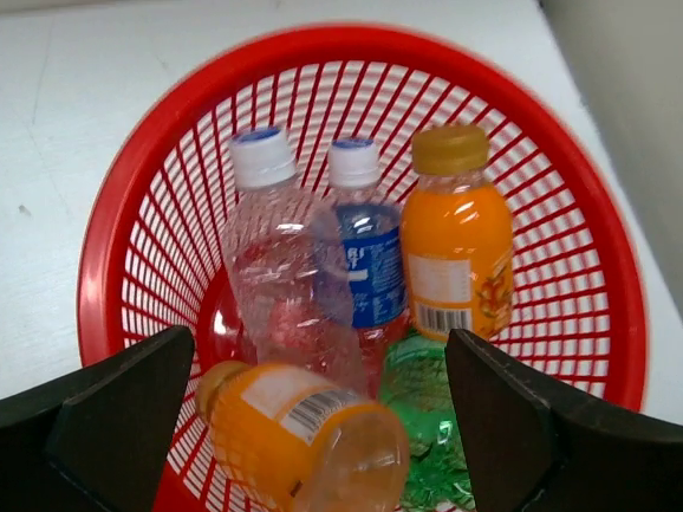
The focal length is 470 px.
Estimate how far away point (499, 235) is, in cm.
24.3
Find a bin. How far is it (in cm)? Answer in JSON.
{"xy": [106, 222], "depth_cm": 17.7}
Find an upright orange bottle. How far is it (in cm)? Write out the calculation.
Location: (455, 252)
Endpoints: (402, 233), (511, 230)
Apparent size = sqrt((511 - 402)^2 + (233 - 230)^2) = 109 px
Actual size ≈ 5.9 cm
Depth = focal length * actual size / apparent size = 470 * 5.9 / 109 = 25.4 cm
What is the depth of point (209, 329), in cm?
33.9
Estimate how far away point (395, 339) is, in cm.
28.8
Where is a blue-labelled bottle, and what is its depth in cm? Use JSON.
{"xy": [370, 258], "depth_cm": 27.3}
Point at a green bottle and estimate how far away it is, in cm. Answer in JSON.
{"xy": [435, 406], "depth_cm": 24.7}
